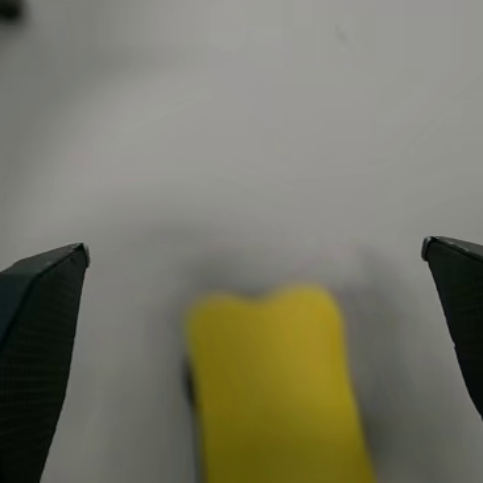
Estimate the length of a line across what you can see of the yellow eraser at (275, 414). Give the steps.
True size ≈ 3.3 cm
Endpoints: (198, 422), (357, 406)
Size in pixels = √((357 − 198)² + (422 − 406)²) = 160 px
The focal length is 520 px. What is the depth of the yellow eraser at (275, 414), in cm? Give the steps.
Depth = focal length × true size / size in pixels = 520 × 3.3 / 160 = 10.7 cm
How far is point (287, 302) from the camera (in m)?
0.117
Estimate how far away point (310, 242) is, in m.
0.140
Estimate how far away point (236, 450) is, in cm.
10.3
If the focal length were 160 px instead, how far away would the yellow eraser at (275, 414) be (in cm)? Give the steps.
Depth = focal length × true size / size in pixels = 160 × 3.3 / 160 = 3.3 cm
